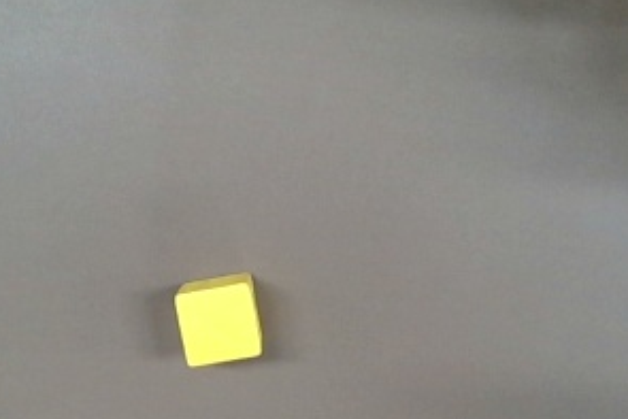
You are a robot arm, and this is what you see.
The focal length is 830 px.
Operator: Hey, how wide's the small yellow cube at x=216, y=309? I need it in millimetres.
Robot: About 51 millimetres.
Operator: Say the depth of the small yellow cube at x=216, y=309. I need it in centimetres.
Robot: About 53 centimetres.
